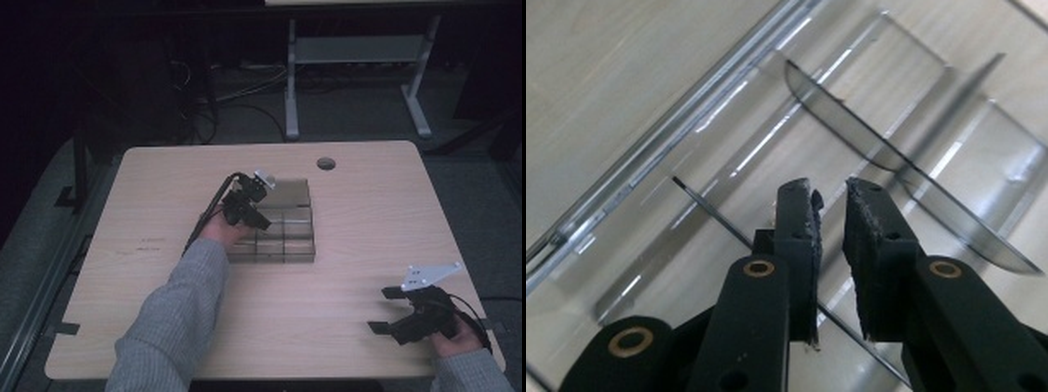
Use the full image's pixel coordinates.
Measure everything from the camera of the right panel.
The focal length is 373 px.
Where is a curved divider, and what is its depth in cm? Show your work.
Pixel: (879, 144)
Edges: (784, 74), (1025, 274)
Size in pixels = √((1025 − 784)² + (274 − 74)²) = 313 px
Physical size ≈ 12.5 cm
Distance from the camera = focal length × physical size ÷ size in pixels = 373 × 12.5 ÷ 313 = 14.9 cm
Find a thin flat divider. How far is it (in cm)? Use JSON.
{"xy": [708, 206], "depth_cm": 14.9}
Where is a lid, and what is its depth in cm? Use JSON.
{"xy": [562, 93], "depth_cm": 15.5}
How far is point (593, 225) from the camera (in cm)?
10.4
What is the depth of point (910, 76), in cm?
16.8
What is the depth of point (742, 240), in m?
0.148
